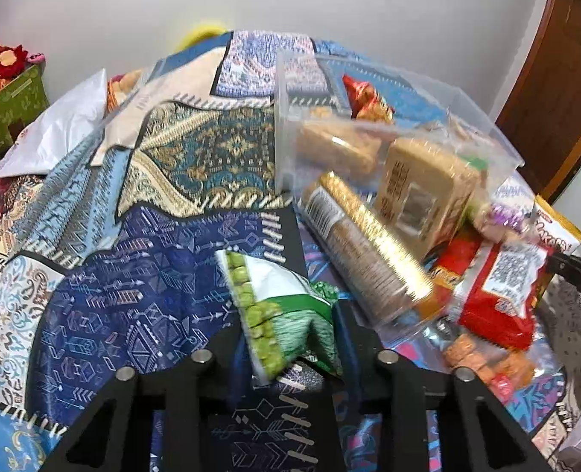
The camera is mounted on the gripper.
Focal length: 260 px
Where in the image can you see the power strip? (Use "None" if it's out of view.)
None
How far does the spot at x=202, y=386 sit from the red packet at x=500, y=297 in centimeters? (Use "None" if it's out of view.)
14.6cm
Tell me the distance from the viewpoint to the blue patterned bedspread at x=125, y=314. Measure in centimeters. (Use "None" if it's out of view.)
13.1cm
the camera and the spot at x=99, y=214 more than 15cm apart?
yes
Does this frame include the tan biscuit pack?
yes
